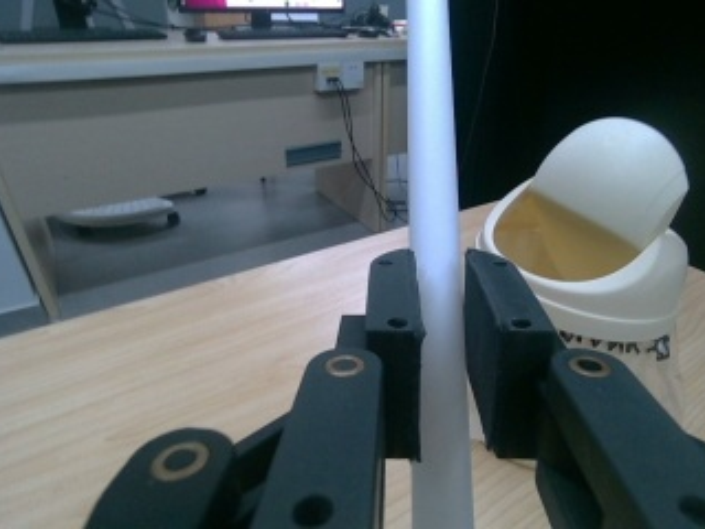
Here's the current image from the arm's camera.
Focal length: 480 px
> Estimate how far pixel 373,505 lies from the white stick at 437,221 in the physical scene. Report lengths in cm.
6.7 centimetres
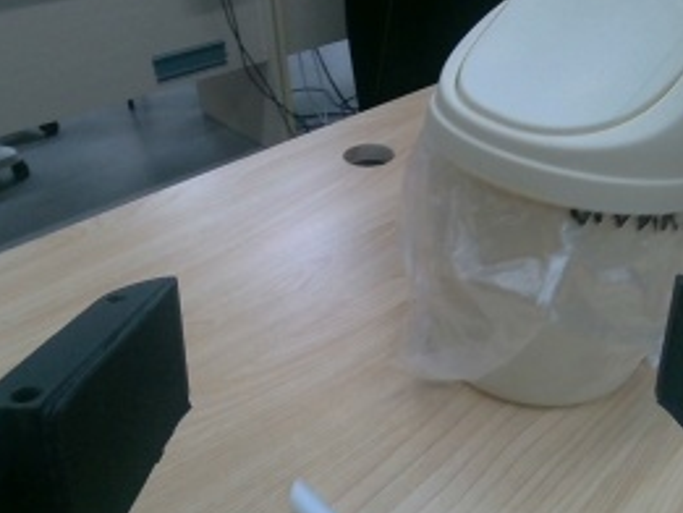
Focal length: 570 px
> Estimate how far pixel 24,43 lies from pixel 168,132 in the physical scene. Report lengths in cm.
79.5 centimetres
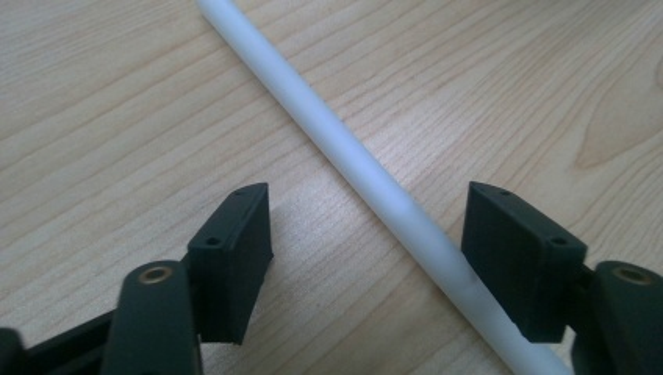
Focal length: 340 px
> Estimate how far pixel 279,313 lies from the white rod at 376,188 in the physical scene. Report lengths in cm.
5.1 centimetres
